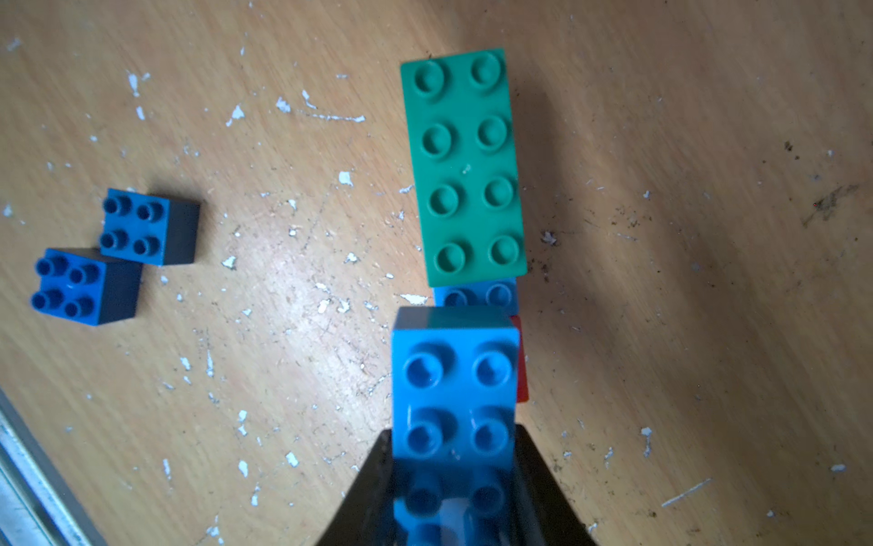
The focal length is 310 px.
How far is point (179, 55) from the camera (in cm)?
16.6
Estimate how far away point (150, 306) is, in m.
0.175
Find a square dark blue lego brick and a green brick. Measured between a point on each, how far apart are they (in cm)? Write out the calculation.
Square dark blue lego brick: pixel (150, 230), depth ≈ 15.4 cm
Green brick: pixel (456, 89), depth ≈ 9.3 cm
Offset in the image plane ≈ 15.5 cm
Depth offset = 15.4 − 9.3 = 6.1 cm
Distance = √(offset in the image plane² + depth offset²) = √(15.5² + 6.1²) = 16.7 cm
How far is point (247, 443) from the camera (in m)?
0.177
